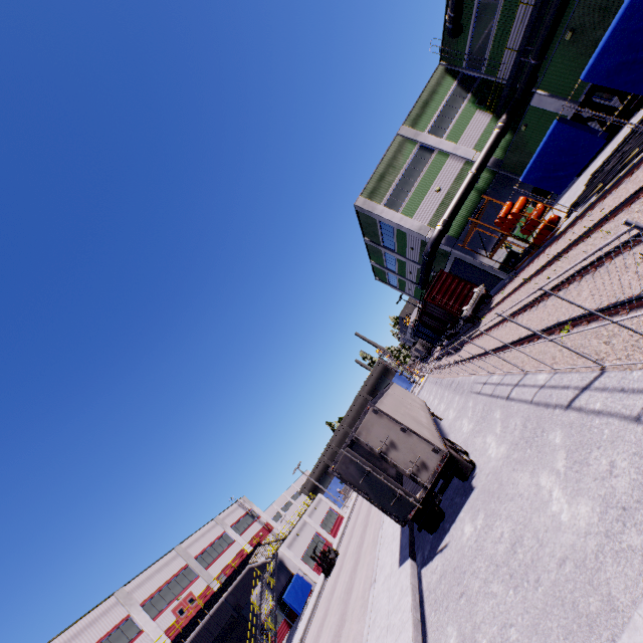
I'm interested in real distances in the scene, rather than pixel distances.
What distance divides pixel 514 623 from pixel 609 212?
444 inches

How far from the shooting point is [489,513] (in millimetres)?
8102

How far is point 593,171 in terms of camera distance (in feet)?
60.0

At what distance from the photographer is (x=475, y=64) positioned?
29.6m

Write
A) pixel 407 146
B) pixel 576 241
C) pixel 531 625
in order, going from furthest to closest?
pixel 407 146, pixel 576 241, pixel 531 625

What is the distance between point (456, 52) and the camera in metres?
29.4

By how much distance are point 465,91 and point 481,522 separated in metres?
35.9

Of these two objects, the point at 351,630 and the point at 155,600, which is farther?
the point at 155,600

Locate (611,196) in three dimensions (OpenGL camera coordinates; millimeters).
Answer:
(10467, 4517, -11609)

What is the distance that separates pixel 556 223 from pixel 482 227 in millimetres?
10093

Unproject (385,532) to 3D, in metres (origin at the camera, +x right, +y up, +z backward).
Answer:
(3.11, -10.31, -15.67)

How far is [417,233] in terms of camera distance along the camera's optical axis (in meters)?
28.9

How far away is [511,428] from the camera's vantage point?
956 centimetres

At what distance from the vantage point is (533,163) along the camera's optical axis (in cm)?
1470

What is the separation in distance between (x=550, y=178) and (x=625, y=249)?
30.5 feet

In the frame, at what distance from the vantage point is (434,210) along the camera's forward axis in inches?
1142

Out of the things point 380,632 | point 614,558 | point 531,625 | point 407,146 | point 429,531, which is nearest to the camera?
point 614,558

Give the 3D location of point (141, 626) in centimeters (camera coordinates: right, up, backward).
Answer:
(-1571, -2656, -2800)

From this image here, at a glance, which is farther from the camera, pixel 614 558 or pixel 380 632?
pixel 380 632

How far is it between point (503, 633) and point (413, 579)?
457cm

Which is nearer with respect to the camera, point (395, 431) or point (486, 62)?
point (395, 431)

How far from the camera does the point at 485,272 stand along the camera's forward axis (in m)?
29.6

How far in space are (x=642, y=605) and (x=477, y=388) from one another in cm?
1296
